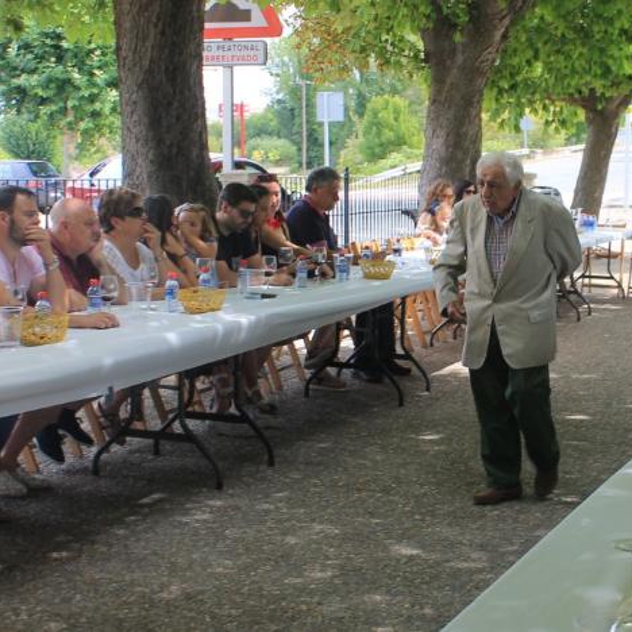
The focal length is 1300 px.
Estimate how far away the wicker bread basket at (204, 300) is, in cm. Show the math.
Edges: (178, 300), (224, 300)
Physical size ≈ 25.7 cm
Apparent size = 224 - 178 = 46 px
Depth = focal length * physical size / apparent size = 1300 * 25.7 / 46 = 726.3 cm
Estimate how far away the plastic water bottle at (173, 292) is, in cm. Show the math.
Edges: (172, 272), (172, 311)
Physical size ≈ 22.1 cm
Apparent size = 311 - 272 = 39 px
Depth = focal length * physical size / apparent size = 1300 * 22.1 / 39 = 736.7 cm
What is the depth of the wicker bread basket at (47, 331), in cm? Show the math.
Edges: (19, 328), (69, 328)
Physical size ≈ 22.9 cm
Apparent size = 69 - 19 = 50 px
Depth = focal length * physical size / apparent size = 1300 * 22.9 / 50 = 595.4 cm
